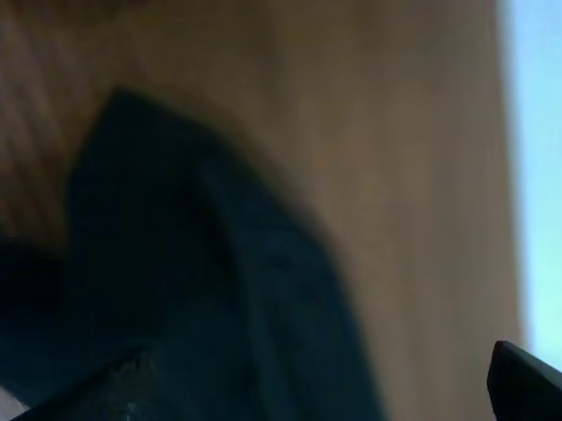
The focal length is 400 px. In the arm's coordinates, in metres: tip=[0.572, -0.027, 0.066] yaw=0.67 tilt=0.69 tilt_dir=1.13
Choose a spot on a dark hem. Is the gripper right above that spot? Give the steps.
Dark hem: pixel (178, 248)
Spot straight below the gripper: (210, 285)
Gap right in the image ≈ -0.012 m
Gap up in the image ≈ 0.016 m
Image right, in the arm's axes = (cos(yaw), sin(yaw)) = (cos(0.67), sin(0.67)) = (0.784, 0.621)
Image up, in the arm's axes = (-sin(yaw), cos(yaw)) = (-0.621, 0.784)
Move = gap right × image right + gap up × image up = -0.012 × (0.784, 0.621) + 0.016 × (-0.621, 0.784) = (-0.019, 0.005) m
Goal = tip + move = (0.572, -0.027) + (-0.019, 0.005) = (0.553, -0.022) m
Length of the move = √((-0.019)² + 0.005²) = 0.01965 m
Lined up (within 0.02 m)? 0.01965 < 0.02, so yes
